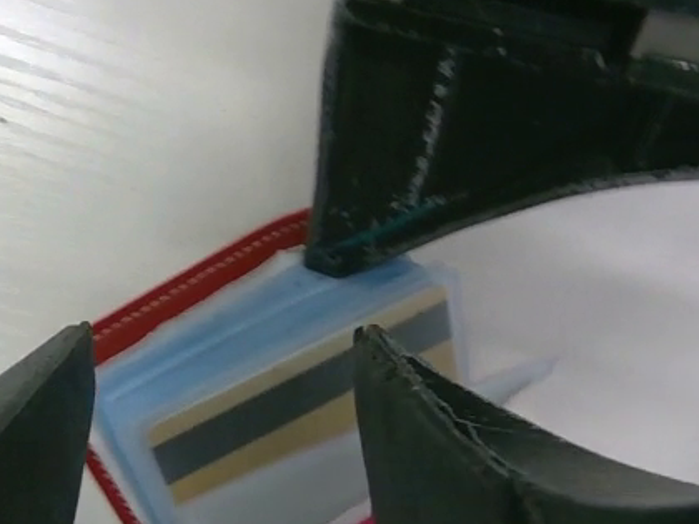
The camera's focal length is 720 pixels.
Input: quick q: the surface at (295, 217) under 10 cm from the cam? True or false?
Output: False
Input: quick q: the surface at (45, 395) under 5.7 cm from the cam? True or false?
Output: False
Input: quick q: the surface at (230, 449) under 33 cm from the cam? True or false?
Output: True
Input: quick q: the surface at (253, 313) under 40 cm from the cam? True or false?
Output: True
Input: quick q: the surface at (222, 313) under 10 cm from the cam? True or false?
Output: False
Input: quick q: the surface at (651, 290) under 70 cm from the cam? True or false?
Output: True
